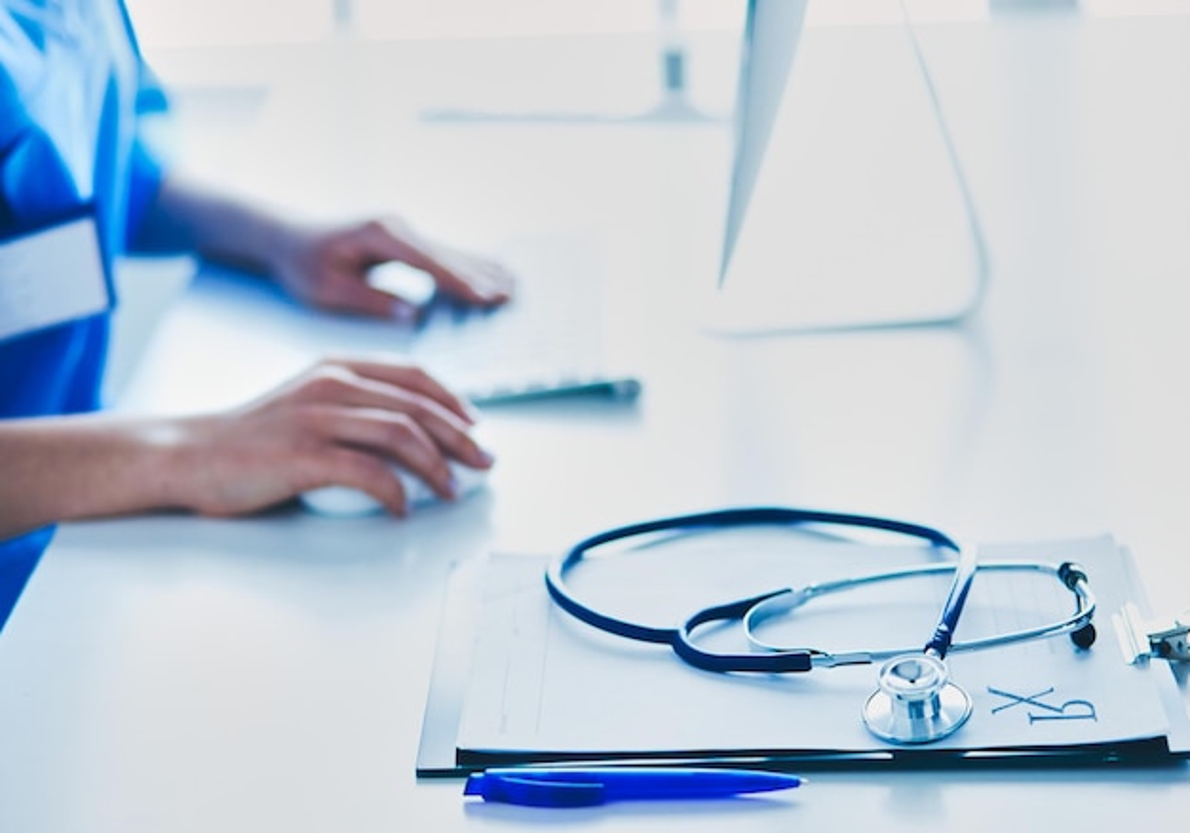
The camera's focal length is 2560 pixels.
[request] How long would a straight line from the blue pen at x=620, y=786 to the keyboard at x=525, y=339 be?
A: 2.4 ft B: 1.1 ft C: 1.6 ft
[reply] C: 1.6 ft
[request] In the actual world, the computer mouse at x=409, y=482 is how far from the stethoscope at x=903, y=670?
A: 1.1 ft B: 5.2 ft C: 1.9 ft D: 3.1 ft
[reply] A: 1.1 ft
[request] More than 9 ft between the camera and the blue pen at x=620, y=786?
A: Yes B: No
[reply] B: No
[request] the camera and the computer mouse at x=409, y=482 less than 6 ft apart?
A: No B: Yes
[reply] B: Yes
[request] How far do you reckon the pen clip at x=535, y=790 is from point x=862, y=329?
A: 1.8 ft B: 6.4 ft C: 0.9 ft D: 3.4 ft
[reply] A: 1.8 ft
[request] Between the pen clip at x=535, y=790 and the keyboard at x=525, y=339, what's closest to the camera?
A: the keyboard B: the pen clip
[reply] B: the pen clip
[request] For this image, is the stethoscope at x=903, y=670 less than 9 ft away from the camera?
A: Yes B: No
[reply] A: Yes
[request] So which is further, point x=1035, y=219 or point x=200, y=624?
A: point x=1035, y=219 B: point x=200, y=624
[reply] A: point x=1035, y=219
